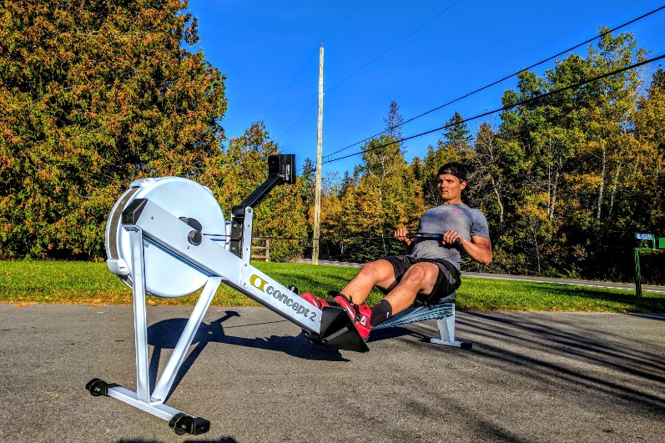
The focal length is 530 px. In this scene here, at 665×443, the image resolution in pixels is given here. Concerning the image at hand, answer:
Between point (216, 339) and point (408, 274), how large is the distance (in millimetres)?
1869

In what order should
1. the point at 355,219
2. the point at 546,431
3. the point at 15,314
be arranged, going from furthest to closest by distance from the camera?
1. the point at 355,219
2. the point at 15,314
3. the point at 546,431

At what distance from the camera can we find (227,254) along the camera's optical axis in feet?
10.3

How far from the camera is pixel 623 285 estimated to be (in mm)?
20540

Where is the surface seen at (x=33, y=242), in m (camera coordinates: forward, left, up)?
(18.76, 10.67, -0.75)

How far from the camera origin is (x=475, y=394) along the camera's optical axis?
3.34 metres

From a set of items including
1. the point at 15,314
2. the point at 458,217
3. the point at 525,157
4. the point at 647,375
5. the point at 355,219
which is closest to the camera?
the point at 647,375

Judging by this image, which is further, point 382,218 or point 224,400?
point 382,218

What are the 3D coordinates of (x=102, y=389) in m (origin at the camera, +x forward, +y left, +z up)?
(3.00, 1.32, -0.96)

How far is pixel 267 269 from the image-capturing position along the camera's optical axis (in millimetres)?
17639

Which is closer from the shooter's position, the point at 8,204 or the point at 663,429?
the point at 663,429

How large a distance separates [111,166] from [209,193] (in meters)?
19.2

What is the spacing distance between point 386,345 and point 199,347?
1.68 meters

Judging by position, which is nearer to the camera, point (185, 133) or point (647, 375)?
point (647, 375)

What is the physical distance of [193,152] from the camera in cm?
2275

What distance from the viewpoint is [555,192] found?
3426cm

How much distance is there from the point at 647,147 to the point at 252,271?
28.3 meters

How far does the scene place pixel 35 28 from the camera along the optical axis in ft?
59.9

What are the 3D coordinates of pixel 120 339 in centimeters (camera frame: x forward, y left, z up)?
(464, 187, -104)

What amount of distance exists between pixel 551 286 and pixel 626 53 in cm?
2503

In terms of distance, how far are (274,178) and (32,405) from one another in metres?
1.93

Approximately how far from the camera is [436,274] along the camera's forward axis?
4.39 meters

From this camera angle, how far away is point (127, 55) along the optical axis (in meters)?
20.5
